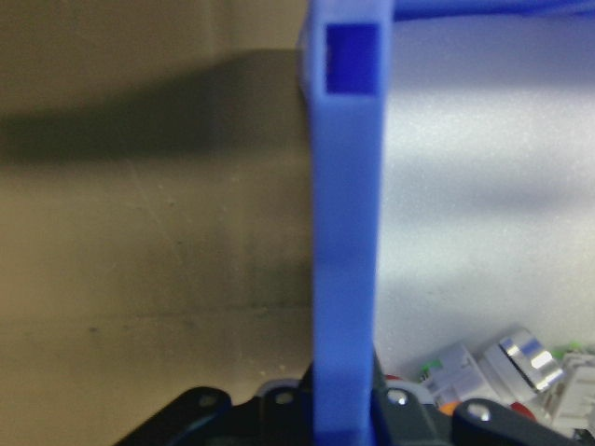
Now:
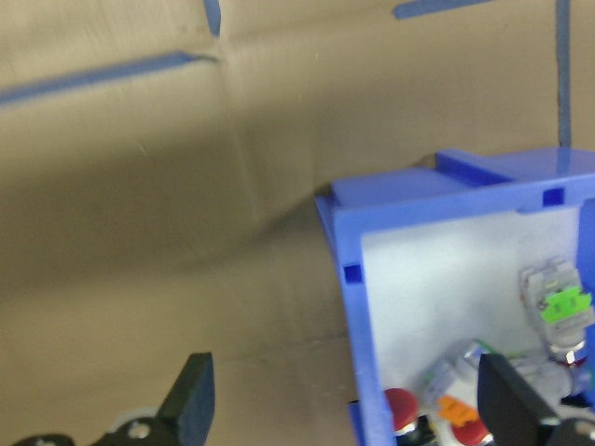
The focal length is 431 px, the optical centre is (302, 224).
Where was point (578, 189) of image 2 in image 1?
out of view
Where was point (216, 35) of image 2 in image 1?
out of view
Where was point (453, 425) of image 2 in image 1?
hidden
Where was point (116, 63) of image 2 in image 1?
out of view
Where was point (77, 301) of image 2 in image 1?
out of view
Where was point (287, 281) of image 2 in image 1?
[241, 225]
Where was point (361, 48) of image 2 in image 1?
out of view
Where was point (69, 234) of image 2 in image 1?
out of view
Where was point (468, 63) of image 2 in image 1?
out of view
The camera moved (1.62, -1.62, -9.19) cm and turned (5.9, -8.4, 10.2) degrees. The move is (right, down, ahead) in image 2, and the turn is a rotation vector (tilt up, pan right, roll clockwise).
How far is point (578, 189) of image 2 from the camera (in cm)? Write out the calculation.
Match in image 1: out of view, so can't triangulate
Depth: about 19.5 cm
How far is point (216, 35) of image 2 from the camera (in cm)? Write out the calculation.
Match in image 1: out of view, so can't triangulate
Depth: about 29.7 cm
